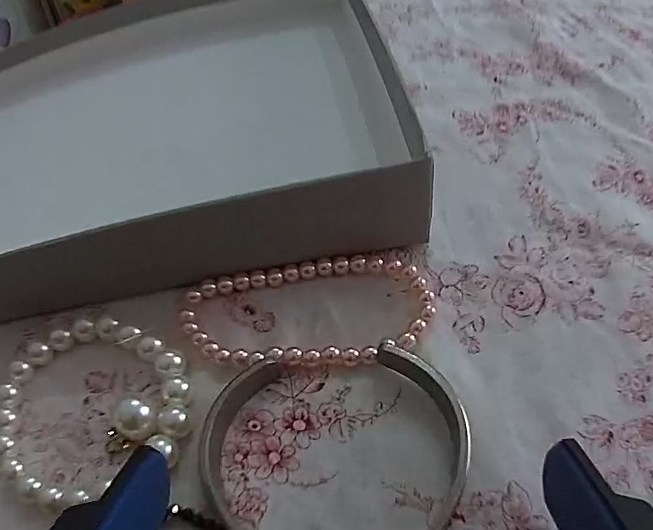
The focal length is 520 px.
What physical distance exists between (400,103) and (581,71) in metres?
0.125

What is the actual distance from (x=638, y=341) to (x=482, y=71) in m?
0.155

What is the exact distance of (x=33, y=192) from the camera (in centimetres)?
21.7

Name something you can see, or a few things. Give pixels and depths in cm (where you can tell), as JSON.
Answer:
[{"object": "pink pearl strand", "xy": [307, 308]}, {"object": "box", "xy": [103, 283], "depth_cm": 15.9}, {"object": "wide silver cuff", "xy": [337, 461], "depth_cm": 12.6}]

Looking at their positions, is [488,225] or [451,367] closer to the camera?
[451,367]

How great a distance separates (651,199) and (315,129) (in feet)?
0.450

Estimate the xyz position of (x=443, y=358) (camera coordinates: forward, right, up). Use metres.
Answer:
(0.141, 0.032, -0.026)

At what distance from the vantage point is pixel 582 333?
0.457ft

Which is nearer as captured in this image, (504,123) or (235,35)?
(504,123)

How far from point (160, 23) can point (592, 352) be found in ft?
0.953

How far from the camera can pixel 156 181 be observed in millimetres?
206

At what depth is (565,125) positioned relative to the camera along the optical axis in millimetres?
203

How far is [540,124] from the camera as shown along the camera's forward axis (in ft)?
0.670

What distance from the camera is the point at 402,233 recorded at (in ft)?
0.525

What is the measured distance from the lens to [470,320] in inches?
5.80

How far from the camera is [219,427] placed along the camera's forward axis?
132mm

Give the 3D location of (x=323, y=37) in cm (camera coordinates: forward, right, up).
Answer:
(26.6, -0.3, 12.3)
